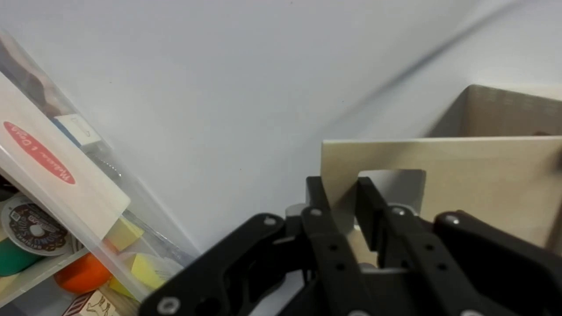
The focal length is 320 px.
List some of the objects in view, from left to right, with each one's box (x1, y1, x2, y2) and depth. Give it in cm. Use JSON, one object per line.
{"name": "clear plastic bin", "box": [0, 31, 199, 300], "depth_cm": 30.6}
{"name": "green round object", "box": [0, 238, 44, 276], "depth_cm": 26.5}
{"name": "coffee pod", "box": [1, 195, 72, 256], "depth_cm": 22.2}
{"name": "white eraser", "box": [53, 114, 101, 152], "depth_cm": 26.1}
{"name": "orange ball", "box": [54, 253, 112, 294], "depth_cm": 28.1}
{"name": "yellow sticky note", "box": [106, 217, 144, 251], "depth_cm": 29.5}
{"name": "yellow sticky note", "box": [109, 253, 183, 298], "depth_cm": 31.3}

